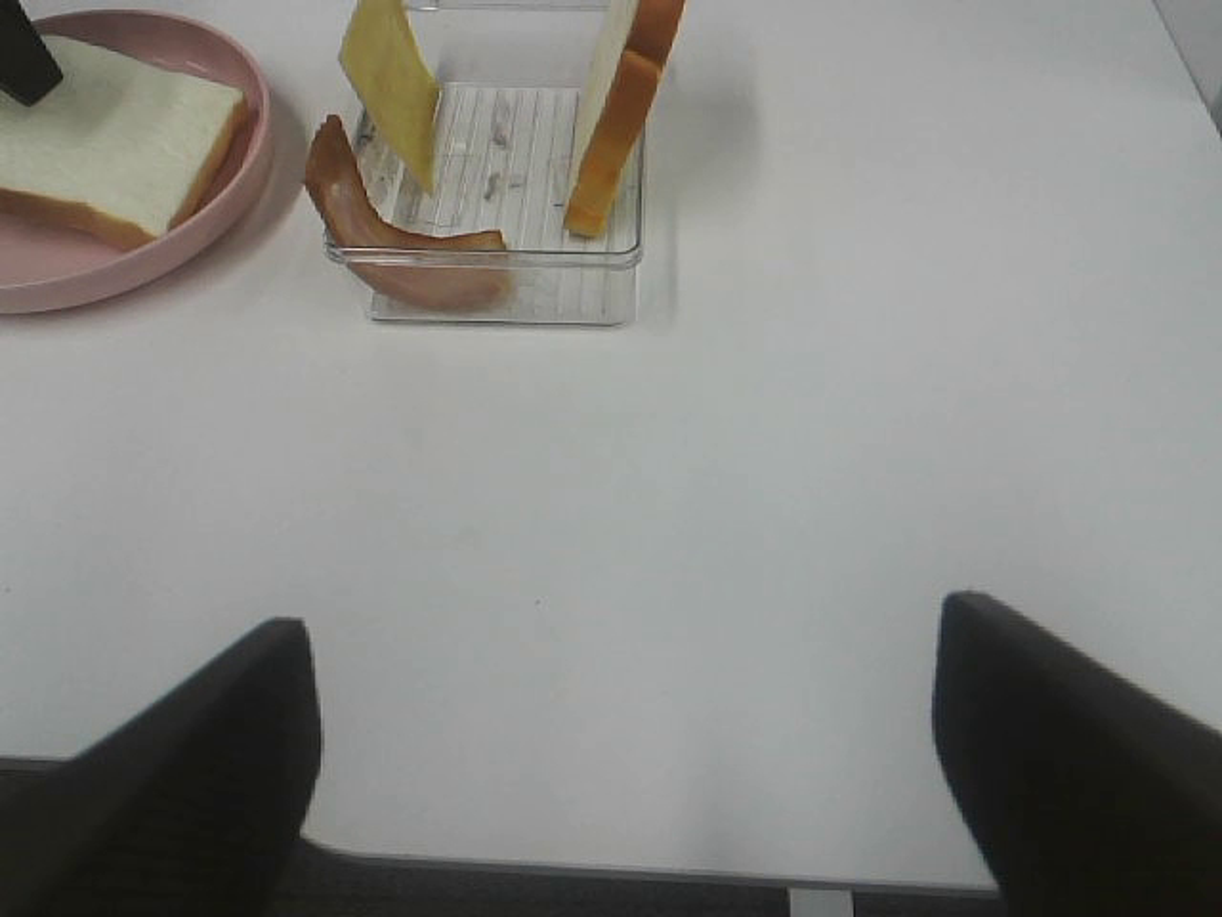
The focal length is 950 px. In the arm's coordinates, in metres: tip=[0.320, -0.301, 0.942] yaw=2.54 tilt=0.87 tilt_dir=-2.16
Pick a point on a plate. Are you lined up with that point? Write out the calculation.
Plate: at (52, 268)
Where the gripper would land if lowered straight down: (601, 843)
Gap right in the image ≈ -0.254 m
Gap up in the image ≈ 0.248 m
Image right, in the arm's axes = (cos(yaw), sin(yaw)) = (cos(2.54), sin(2.54)) = (-0.824, 0.566)
Image up, in the arm's axes = (-sin(yaw), cos(yaw)) = (-0.566, -0.824)
Move = gap right × image right + gap up × image up = -0.254 × (-0.824, 0.566) + 0.248 × (-0.566, -0.824) = (0.069, -0.348) m
Goal = tip + move = (0.320, -0.301) + (0.069, -0.348) = (0.389, -0.649) m
Length of the move = √(0.069² + (-0.348)²) = 0.355 m
Lined up (within 0.02 m)? 0.355 ≥ 0.02, so no
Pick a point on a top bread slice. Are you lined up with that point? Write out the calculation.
Top bread slice: at (117, 157)
Where the gripper would land if lowered straight down: (601, 843)
Gap right in the image ≈ -0.230 m
Gap up in the image ≈ 0.302 m
Image right, in the arm's axes = (cos(yaw), sin(yaw)) = (cos(2.54), sin(2.54)) = (-0.824, 0.566)
Image up, in the arm's axes = (-sin(yaw), cos(yaw)) = (-0.566, -0.824)
Move = gap right × image right + gap up × image up = -0.230 × (-0.824, 0.566) + 0.302 × (-0.566, -0.824) = (0.019, -0.379) m
Goal = tip + move = (0.320, -0.301) + (0.019, -0.379) = (0.339, -0.680) m
Length of the move = √(0.019² + (-0.379)²) = 0.379 m
Lined up (within 0.02 m)? 0.379 ≥ 0.02, so no
